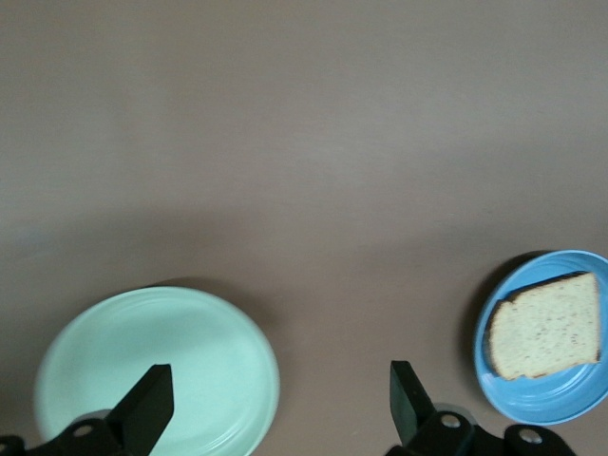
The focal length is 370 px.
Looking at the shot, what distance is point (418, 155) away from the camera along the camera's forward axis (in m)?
0.36

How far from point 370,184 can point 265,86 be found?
0.438ft

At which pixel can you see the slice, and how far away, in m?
(546, 328), 0.398 m

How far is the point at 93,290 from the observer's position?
0.33 m

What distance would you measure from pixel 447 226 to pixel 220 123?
0.25m

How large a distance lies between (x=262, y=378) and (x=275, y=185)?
0.602 feet

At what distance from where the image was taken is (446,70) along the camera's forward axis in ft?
1.18

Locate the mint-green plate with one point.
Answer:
[190,351]

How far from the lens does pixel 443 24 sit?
0.35 metres

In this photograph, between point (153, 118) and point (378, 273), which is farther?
point (378, 273)

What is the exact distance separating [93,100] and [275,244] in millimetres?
199

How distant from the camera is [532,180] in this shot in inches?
15.40

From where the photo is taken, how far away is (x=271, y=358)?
0.34m

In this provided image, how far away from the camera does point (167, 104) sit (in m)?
0.32

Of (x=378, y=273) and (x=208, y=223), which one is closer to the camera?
(x=208, y=223)

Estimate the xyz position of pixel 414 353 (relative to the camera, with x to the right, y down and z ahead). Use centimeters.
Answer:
(11.6, 13.1, 39.4)

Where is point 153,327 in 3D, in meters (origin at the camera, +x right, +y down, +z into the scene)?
(-0.139, 0.086, 0.330)

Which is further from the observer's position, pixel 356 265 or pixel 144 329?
pixel 356 265

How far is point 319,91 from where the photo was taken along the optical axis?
1.114 ft
